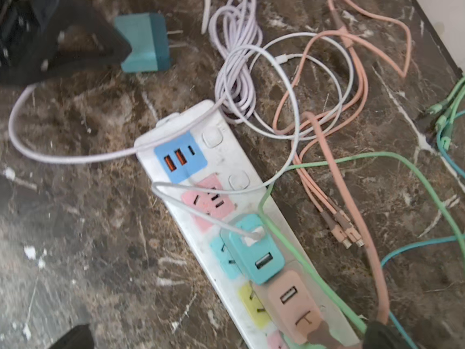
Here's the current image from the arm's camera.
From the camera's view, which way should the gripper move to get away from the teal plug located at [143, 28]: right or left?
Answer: right
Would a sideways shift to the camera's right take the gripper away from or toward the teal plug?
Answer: away from
